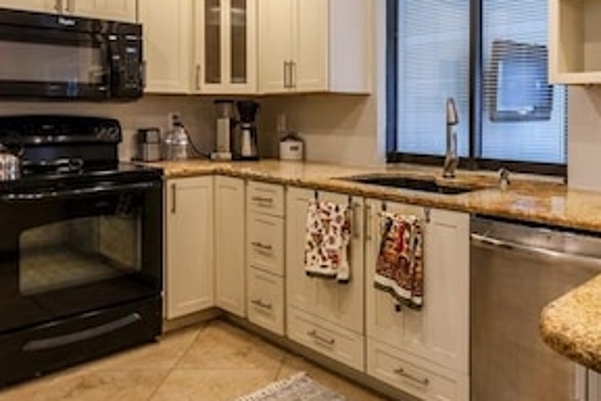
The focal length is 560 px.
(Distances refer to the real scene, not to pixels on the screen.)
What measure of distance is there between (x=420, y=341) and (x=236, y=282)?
4.27 feet

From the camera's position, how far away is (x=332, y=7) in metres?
3.02

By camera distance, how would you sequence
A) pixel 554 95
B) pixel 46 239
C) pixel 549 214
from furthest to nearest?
pixel 46 239 > pixel 554 95 > pixel 549 214

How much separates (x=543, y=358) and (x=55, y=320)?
2.21 metres

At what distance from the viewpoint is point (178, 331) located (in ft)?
11.2

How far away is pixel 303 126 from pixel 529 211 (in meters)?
2.20

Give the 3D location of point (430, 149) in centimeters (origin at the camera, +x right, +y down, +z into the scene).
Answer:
(76, -30, 311)

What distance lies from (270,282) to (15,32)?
5.76 feet

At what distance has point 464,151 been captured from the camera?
289cm

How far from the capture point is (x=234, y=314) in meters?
3.33

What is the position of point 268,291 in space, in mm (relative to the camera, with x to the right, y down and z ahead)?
(-133, 444, 3039)

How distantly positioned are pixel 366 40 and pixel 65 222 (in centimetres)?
182

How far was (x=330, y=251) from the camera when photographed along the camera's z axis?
8.31ft

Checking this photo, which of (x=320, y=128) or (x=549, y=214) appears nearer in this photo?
(x=549, y=214)

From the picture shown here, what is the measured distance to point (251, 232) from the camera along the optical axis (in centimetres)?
313

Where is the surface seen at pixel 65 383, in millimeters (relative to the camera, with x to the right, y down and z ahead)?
(-1006, 784, 2883)

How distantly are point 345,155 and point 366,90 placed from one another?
46 centimetres

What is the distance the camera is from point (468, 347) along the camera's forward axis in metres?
2.06

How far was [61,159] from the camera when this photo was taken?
3.31 meters

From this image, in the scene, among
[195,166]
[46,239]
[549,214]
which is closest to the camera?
[549,214]

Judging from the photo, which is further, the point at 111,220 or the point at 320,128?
the point at 320,128

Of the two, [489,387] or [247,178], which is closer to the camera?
[489,387]

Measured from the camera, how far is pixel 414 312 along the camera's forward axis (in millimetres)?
2247
